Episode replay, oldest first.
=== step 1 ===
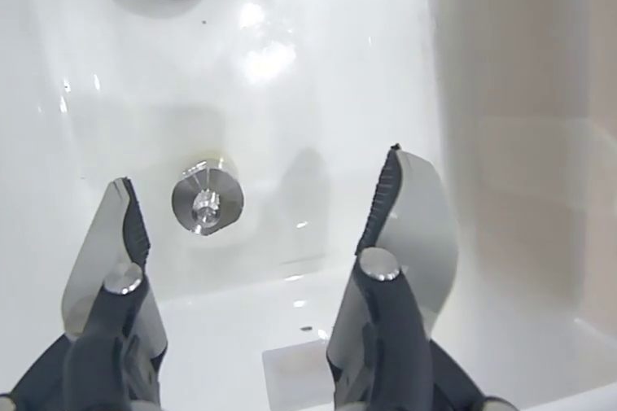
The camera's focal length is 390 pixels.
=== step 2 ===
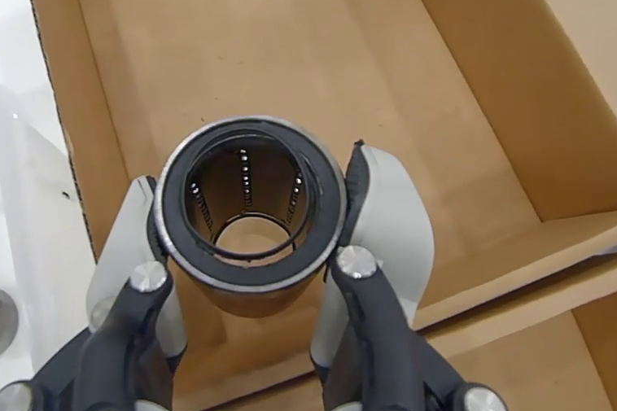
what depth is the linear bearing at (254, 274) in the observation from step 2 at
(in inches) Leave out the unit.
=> 3.8
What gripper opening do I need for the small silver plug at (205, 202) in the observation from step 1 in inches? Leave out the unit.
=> 1.0
